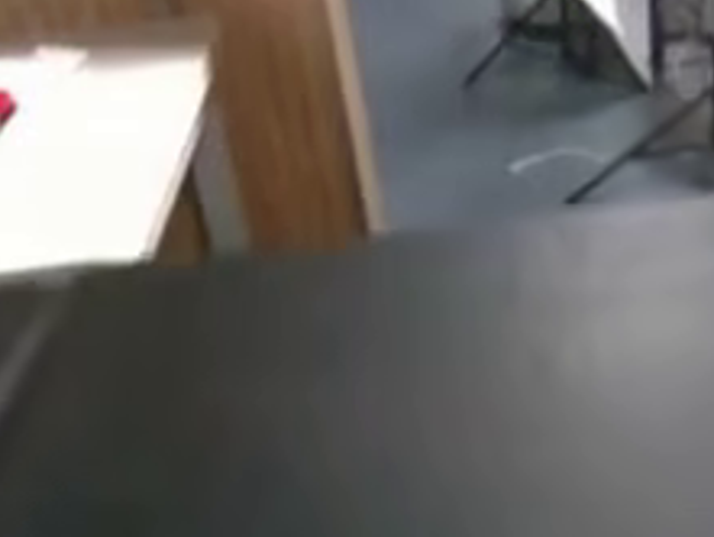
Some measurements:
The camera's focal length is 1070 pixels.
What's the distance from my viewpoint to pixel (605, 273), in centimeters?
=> 52 centimeters
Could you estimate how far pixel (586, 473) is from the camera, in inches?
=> 15 inches
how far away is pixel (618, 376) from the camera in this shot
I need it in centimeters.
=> 44 centimeters
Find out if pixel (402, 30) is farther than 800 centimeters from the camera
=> No
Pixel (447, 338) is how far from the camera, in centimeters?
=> 49 centimeters
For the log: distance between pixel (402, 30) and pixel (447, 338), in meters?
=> 3.74 meters
